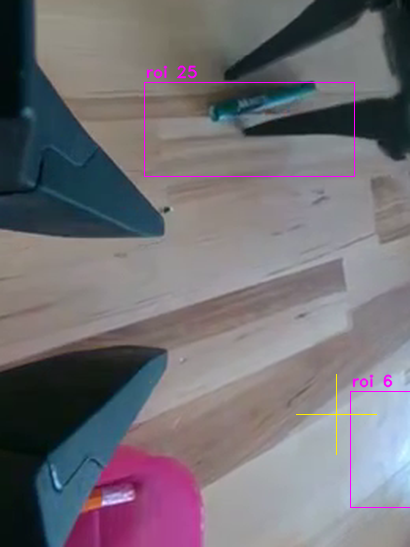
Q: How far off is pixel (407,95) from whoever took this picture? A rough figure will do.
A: 9 inches
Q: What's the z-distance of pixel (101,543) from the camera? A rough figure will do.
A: 9 inches
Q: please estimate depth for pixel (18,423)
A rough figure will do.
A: 3 inches
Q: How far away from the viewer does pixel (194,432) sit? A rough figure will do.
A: 10 inches
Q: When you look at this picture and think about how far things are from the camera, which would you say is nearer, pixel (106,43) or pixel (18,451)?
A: Pixel (18,451)
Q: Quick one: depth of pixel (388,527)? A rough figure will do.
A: 13 inches
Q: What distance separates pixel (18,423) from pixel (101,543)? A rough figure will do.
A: 7 inches
